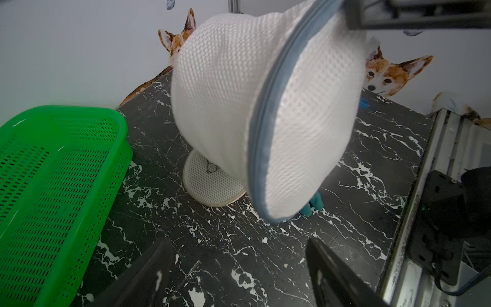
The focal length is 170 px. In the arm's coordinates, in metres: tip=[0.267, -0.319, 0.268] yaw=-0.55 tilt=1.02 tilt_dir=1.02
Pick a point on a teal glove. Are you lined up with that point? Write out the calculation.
Teal glove: at (317, 200)
Spot straight below the gripper: (241, 258)
Gap right in the image: about 0.153 m
Gap up in the image: about 0.090 m
Image right, in the arm's axes = (cos(yaw), sin(yaw)) = (cos(-0.55), sin(-0.55)) = (0.853, -0.523)
Image up, in the arm's axes = (-sin(yaw), cos(yaw)) = (0.523, 0.853)
Move = gap right * image right + gap up * image up = 0.153 * (0.853, -0.523) + 0.090 * (0.523, 0.853) = (0.178, -0.003) m
Goal = tip + move = (0.267, -0.319) + (0.178, -0.003) = (0.445, -0.322) m
Distance to move = sqrt(0.178^2 + (-0.003)^2) = 0.178 m
Lined up (within 0.02 m)? 0.178 >= 0.02, so no
